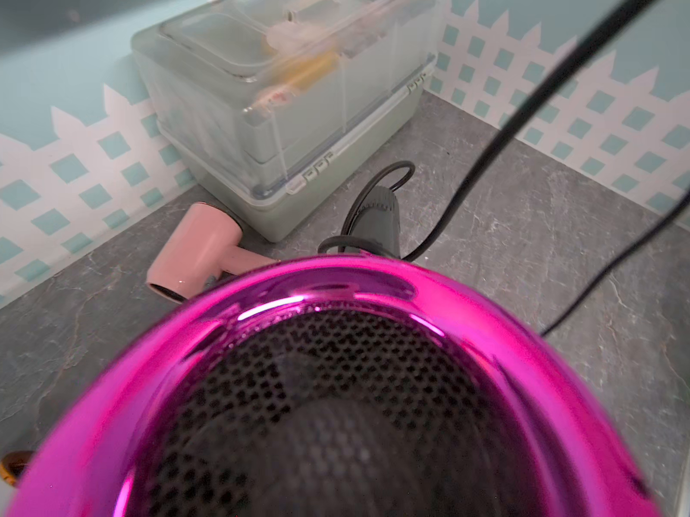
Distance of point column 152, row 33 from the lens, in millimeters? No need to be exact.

296mm

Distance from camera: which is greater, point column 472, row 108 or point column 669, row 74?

point column 472, row 108

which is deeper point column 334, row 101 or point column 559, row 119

point column 559, row 119

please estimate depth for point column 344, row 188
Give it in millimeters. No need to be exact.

494mm

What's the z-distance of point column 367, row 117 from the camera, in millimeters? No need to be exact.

405mm

